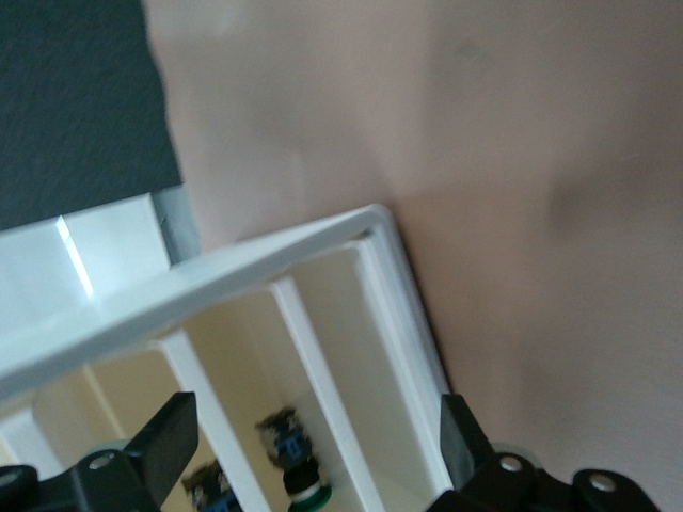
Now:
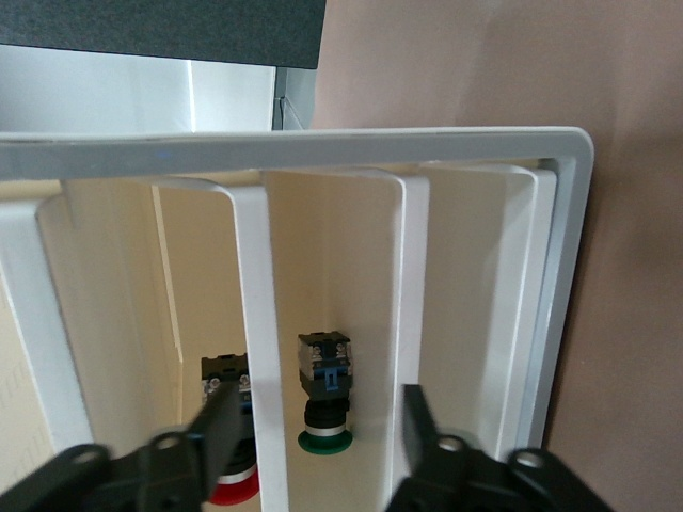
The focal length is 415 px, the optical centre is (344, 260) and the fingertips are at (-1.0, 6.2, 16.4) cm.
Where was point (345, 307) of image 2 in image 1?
[281, 386]
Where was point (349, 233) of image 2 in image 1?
[260, 329]
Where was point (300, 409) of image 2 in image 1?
[279, 484]
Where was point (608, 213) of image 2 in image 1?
[418, 245]
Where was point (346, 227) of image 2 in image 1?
[256, 325]
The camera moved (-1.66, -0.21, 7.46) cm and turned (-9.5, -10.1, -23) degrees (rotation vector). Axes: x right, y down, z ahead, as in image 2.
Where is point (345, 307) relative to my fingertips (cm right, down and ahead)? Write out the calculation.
In image 1: (281, 386)
Lens distortion: small
With the camera's turn undone = (281, 386) rotated by (9.5, 10.1, 23) degrees = (325, 295)
Parallax in x = 325 - 345 = -20 px
Pixels from centre = 325 - 344 = -19 px
Depth = (focal length × move right - pixels from centre × move ahead) / parallax = (415 × (-1.66) - (-19) × 7.46) / (-20) = (-688.9 - (-141.74)) / (-20) = -547.16 / (-20) = 27.4 cm
Right of the camera = (x - centre x) × depth / focal length = (345 - 344) × 27.4 / 415 = 0.1 cm
Down from the camera = (y - centre y) × depth / focal length = (307 - 260) × 27.4 / 415 = 3.1 cm
Offset = (right, down, depth) - fingertips = (0.1, 3.1, 27.4) - (-1.0, 6.2, 16.4) = (1.1, -3.1, 11.0) cm
Would the fingertips close on that exact spot? no
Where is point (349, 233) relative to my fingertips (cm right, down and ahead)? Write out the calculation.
In image 1: (260, 329)
Lens distortion: small
With the camera's turn undone = (260, 329) rotated by (9.5, 10.1, 23) degrees = (327, 238)
Parallax in x = 327 - 349 = -22 px
Pixels from centre = 327 - 344 = -17 px
Depth = (focal length × move right - pixels from centre × move ahead) / parallax = (415 × (-1.66) - (-17) × 7.46) / (-22) = (-688.9 - (-126.82)) / (-22) = -562.08 / (-22) = 25.5 cm
Right of the camera = (x - centre x) × depth / focal length = (349 - 344) × 25.5 / 415 = 0.3 cm
Down from the camera = (y - centre y) × depth / focal length = (233 - 260) × 25.5 / 415 = -1.7 cm
Offset = (right, down, depth) - fingertips = (0.3, -1.7, 25.5) - (-1.0, 6.2, 16.4) = (1.3, -7.9, 9.1) cm
Would the fingertips close on that exact spot? no
